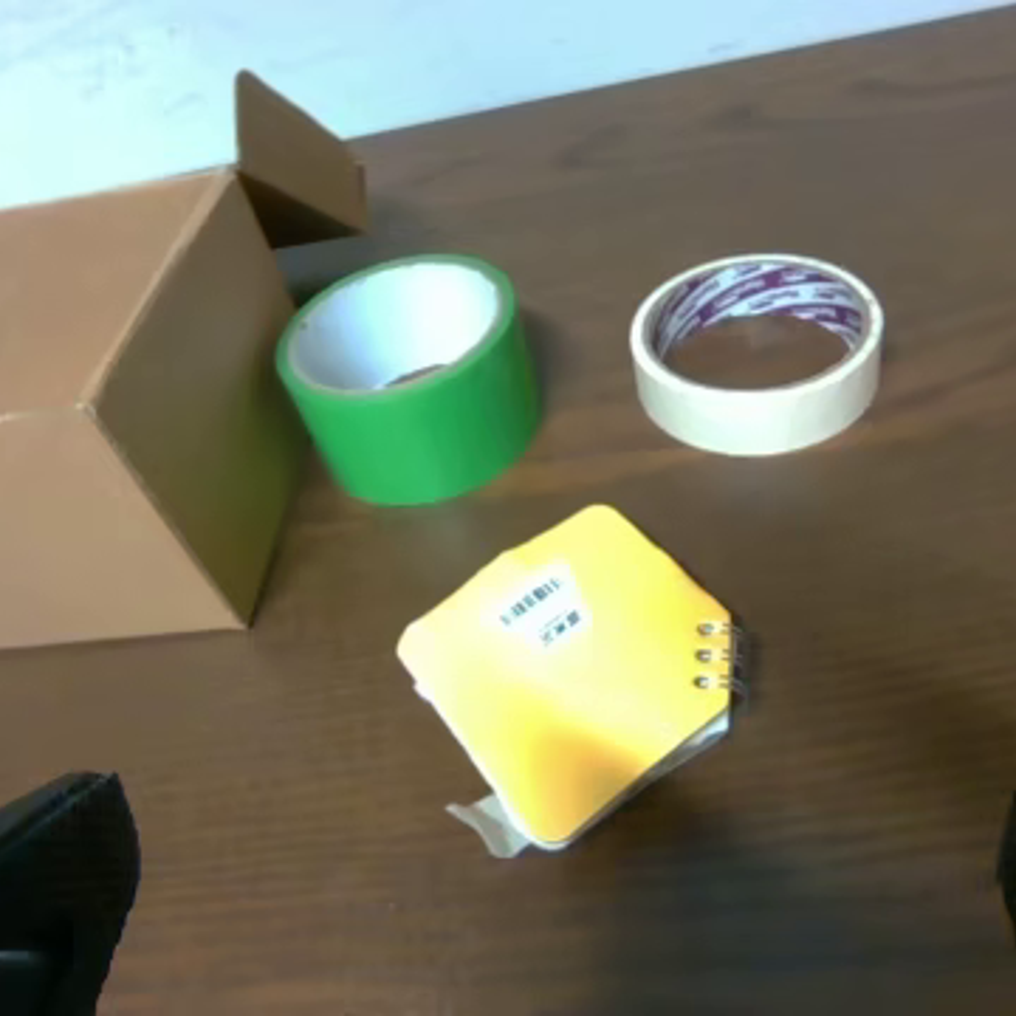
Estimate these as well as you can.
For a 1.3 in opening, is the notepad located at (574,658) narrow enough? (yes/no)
no
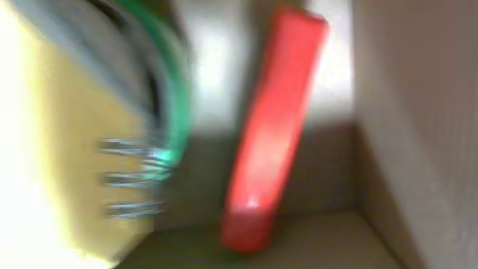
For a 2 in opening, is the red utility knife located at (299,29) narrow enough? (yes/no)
yes
